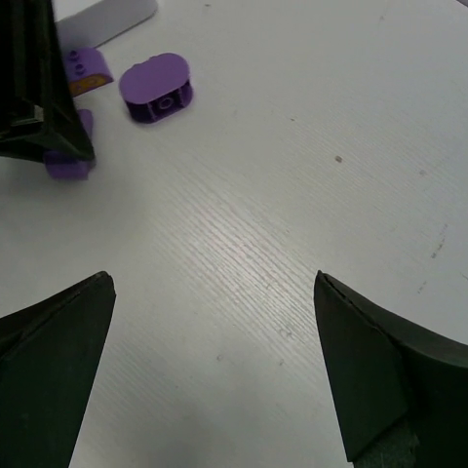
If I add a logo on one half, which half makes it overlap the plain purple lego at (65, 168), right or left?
left
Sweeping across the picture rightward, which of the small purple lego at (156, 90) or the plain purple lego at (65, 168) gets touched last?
the small purple lego
